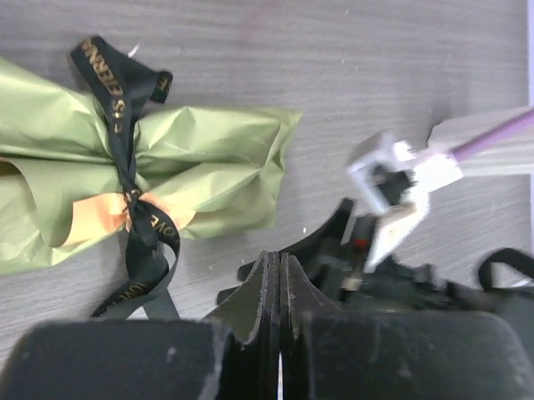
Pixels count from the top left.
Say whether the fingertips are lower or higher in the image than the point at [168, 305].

Higher

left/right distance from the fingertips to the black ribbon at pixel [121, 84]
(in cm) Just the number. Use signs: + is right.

-11.3

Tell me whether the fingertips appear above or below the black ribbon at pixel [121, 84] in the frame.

Below

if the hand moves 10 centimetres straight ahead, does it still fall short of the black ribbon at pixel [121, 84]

Yes

